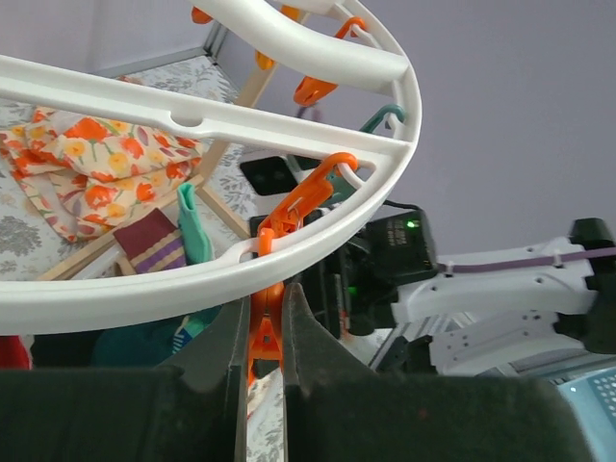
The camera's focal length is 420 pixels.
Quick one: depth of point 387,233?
14.7 in
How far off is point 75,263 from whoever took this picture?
19.9 in
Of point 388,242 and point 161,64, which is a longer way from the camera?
point 161,64
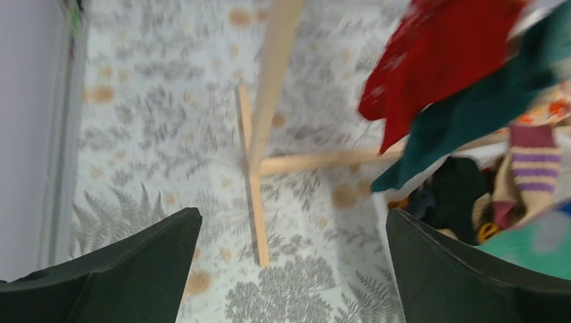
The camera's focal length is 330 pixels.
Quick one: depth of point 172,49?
21.2 in
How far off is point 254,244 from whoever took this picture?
18.0 in
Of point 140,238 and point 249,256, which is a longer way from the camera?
point 249,256
